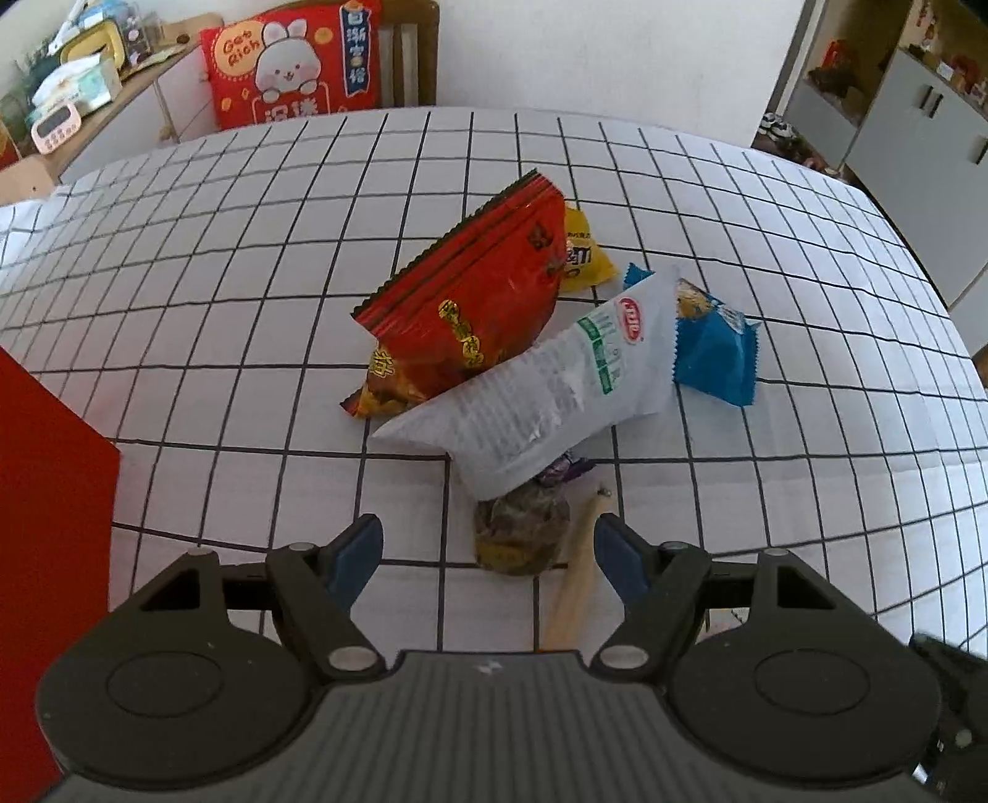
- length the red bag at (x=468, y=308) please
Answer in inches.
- 4.2 inches
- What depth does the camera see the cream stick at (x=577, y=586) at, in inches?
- 6.8 inches
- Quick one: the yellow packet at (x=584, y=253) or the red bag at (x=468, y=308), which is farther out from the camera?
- the yellow packet
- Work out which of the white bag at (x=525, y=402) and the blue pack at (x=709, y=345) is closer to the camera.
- the white bag
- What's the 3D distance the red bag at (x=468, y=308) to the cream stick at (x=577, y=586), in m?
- 0.113 meters
